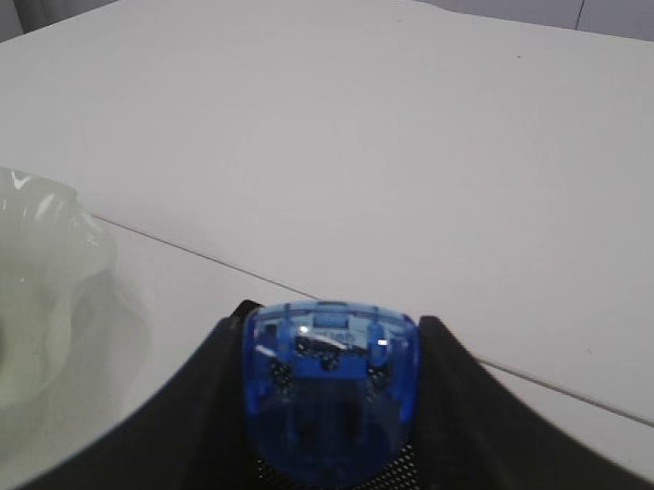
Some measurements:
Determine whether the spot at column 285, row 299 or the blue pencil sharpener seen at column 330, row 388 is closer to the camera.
The blue pencil sharpener seen at column 330, row 388
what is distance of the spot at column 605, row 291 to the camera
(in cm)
About 32.6cm
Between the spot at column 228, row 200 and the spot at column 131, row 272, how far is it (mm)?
About 91mm
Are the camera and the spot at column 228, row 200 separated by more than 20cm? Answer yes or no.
Yes
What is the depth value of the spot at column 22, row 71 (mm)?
About 574mm
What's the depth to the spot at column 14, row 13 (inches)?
About 44.9in
